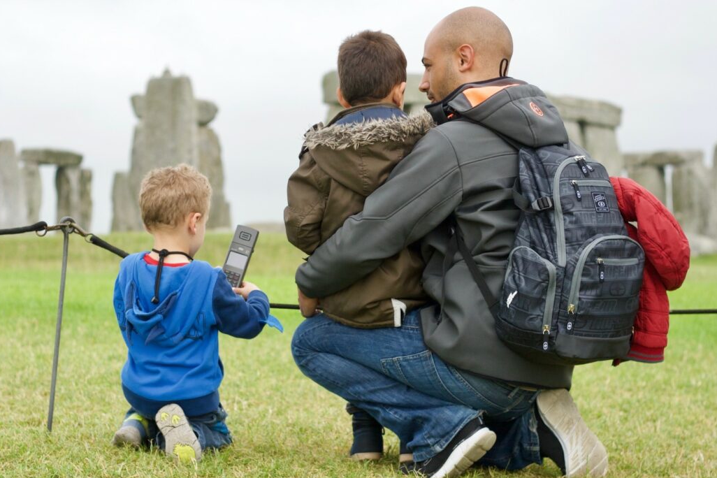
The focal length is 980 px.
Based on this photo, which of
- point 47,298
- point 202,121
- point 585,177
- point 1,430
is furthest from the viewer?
point 202,121

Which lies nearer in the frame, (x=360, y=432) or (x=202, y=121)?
(x=360, y=432)

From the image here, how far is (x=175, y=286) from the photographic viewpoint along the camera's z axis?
152 inches

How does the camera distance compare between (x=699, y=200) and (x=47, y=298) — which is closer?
(x=47, y=298)

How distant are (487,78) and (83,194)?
26.6 m

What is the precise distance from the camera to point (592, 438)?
12.4ft

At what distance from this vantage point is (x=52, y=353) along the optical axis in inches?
264

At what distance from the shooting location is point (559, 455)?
12.3 ft

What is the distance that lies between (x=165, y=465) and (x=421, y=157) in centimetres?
150

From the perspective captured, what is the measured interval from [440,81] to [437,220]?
0.63m

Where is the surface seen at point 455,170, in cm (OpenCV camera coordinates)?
(35, -25, 353)

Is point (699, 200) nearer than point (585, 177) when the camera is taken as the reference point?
No

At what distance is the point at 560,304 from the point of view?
331 centimetres

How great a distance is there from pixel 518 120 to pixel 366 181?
23.4 inches

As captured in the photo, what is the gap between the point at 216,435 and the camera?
4096 millimetres

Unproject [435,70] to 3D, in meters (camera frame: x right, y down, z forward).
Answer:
(0.30, -0.66, 3.85)

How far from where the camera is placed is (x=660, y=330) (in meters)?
3.57

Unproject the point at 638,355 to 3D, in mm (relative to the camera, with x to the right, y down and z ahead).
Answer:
(1023, 425, 3566)

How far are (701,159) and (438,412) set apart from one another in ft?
83.4

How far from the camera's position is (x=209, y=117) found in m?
24.4

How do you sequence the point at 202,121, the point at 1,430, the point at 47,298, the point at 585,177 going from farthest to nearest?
the point at 202,121, the point at 47,298, the point at 1,430, the point at 585,177

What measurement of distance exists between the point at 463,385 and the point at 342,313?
21.0 inches

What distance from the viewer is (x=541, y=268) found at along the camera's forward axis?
332 cm
